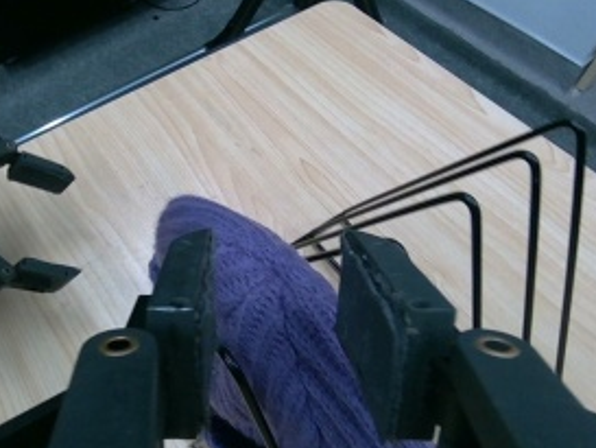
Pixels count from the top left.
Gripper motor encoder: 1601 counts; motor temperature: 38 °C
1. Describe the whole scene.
A purple knitted item, which looks like a hat, sits between the two dark jaws of a gripper above a light wood-grain table. To the right is a rack made of bent black wire, and the tips of another dark gripper show at the left edge. Grey carpet is visible beyond the table.
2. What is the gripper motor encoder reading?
The gripper motor encoder reads 1601 counts.
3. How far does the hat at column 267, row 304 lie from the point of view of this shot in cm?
13.2
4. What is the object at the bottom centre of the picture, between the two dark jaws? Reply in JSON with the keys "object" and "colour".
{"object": "knitted item, probably a hat", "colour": "purple"}
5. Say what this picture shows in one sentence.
A gripper's jaws are on either side of a purple knitted item, with a black wire rack beside it on a pale wooden table.
